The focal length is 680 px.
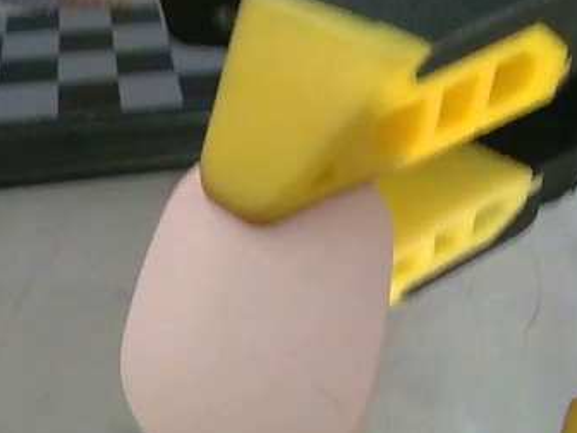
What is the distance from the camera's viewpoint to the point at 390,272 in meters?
0.108

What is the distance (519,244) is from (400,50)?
335 mm

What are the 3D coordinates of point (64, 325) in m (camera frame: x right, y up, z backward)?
(-0.113, -0.055, -0.339)

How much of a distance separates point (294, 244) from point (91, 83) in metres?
0.372

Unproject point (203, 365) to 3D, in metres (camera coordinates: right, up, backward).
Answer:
(-0.013, -0.022, -0.102)

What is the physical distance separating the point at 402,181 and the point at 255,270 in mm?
49

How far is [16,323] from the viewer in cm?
33.8

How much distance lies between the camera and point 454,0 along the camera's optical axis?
0.104m

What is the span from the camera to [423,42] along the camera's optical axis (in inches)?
3.89

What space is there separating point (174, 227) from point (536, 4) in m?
0.067

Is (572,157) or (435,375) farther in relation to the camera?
(435,375)

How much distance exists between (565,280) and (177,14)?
11.26 inches

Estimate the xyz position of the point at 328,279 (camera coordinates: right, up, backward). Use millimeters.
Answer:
(6, -10, -106)

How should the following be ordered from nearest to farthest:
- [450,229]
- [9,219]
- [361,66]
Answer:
[361,66] → [450,229] → [9,219]

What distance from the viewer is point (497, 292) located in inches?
14.85

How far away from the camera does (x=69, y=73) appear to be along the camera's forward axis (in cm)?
45.2

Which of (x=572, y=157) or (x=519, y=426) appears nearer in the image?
(x=572, y=157)

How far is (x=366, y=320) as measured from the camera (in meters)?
0.104

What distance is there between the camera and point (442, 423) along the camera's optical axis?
312 mm

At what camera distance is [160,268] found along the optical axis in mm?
108

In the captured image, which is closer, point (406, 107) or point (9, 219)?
point (406, 107)

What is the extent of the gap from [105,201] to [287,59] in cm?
33.0

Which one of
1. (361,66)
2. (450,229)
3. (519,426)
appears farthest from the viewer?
(519,426)
